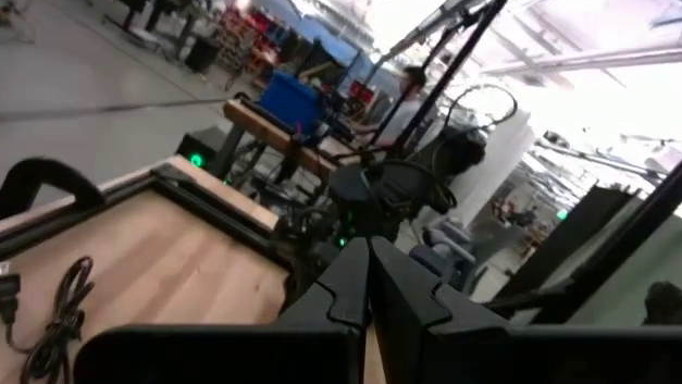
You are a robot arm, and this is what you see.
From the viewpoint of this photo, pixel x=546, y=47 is 3.914 m away.
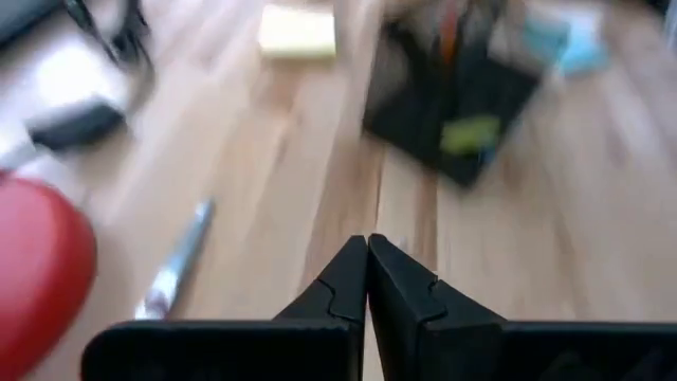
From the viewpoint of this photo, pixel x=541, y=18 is 0.470 m away.
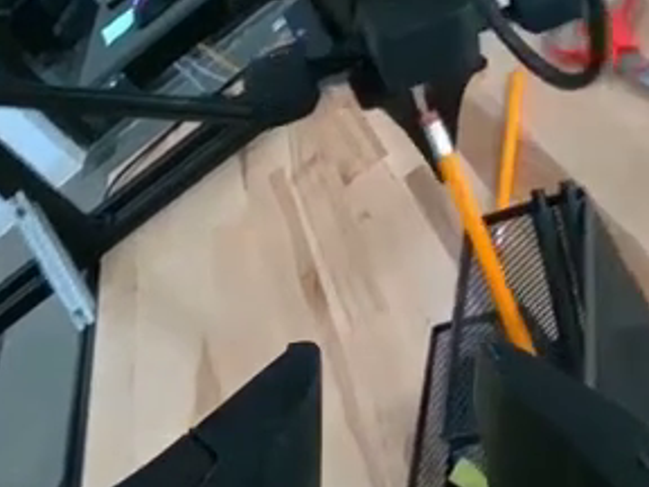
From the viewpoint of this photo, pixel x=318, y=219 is 0.580 m away.
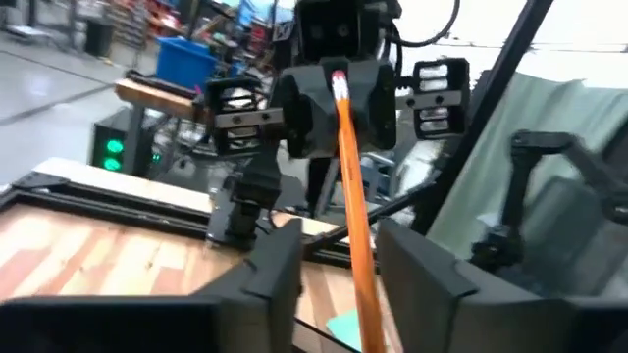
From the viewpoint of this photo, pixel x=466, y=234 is 2.669 m away.
